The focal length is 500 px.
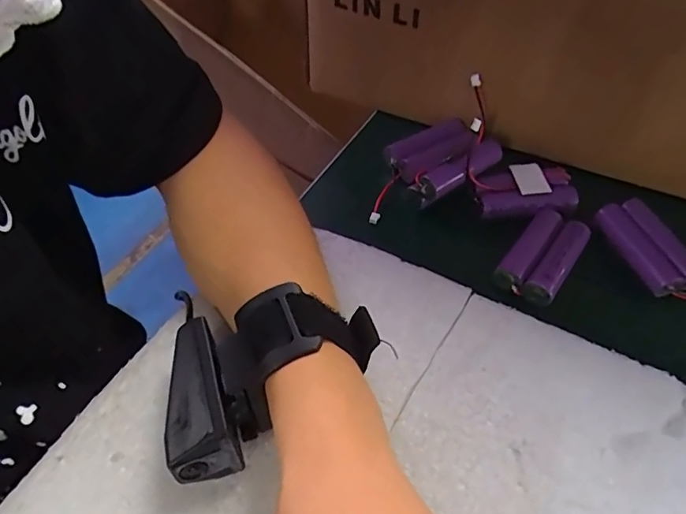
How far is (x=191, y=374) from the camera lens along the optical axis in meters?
0.223

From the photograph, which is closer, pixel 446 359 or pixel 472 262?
pixel 446 359

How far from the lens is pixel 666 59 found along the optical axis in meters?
0.218

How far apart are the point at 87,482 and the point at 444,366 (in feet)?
0.582

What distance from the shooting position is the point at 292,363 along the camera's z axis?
0.194m

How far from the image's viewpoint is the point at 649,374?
261mm

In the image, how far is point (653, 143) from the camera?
0.359 metres

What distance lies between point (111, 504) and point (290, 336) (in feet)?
0.367

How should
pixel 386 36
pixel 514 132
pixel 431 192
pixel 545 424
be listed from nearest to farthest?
1. pixel 545 424
2. pixel 431 192
3. pixel 386 36
4. pixel 514 132

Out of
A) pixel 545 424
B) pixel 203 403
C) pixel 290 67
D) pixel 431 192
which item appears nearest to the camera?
pixel 203 403

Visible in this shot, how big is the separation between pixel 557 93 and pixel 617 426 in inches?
8.84

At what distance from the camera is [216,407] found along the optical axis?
0.671 feet

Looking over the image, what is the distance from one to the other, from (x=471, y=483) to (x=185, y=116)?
0.242m

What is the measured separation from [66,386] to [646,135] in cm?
40.0

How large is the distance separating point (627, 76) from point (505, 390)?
0.586 feet

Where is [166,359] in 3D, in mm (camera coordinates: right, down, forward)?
(-95, 55, 268)

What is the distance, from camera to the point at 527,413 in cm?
24.7

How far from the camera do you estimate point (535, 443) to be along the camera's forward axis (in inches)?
9.44

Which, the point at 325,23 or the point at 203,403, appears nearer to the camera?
the point at 203,403

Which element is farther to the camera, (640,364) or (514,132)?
(514,132)

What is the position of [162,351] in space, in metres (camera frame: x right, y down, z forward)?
(-0.099, 0.051, 0.271)

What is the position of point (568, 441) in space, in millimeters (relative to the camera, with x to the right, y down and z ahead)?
(109, 89, 240)

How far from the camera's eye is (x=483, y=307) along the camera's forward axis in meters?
0.289
